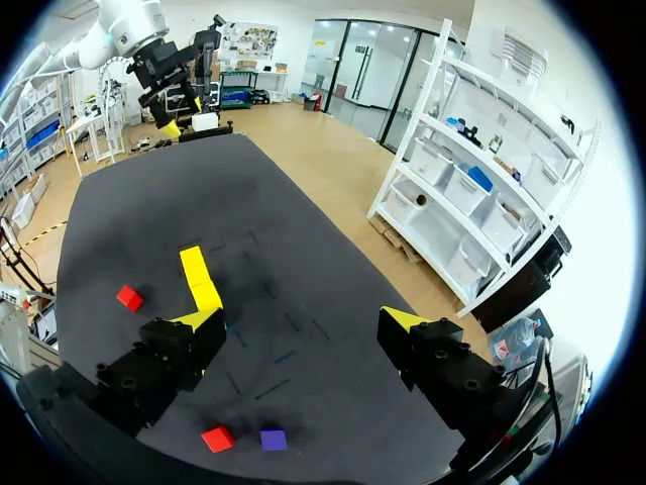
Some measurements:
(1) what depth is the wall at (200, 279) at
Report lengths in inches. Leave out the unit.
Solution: 9.5
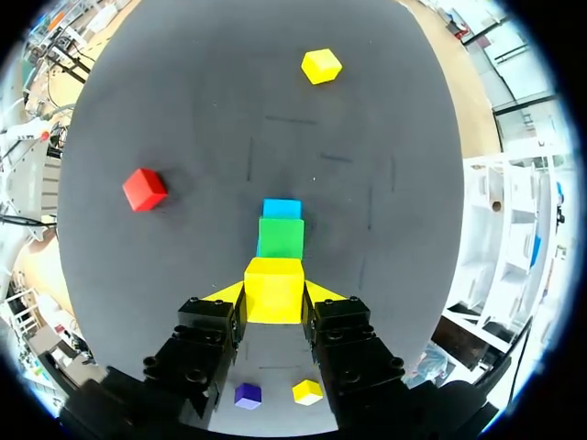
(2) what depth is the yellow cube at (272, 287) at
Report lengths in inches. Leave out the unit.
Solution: 3.7
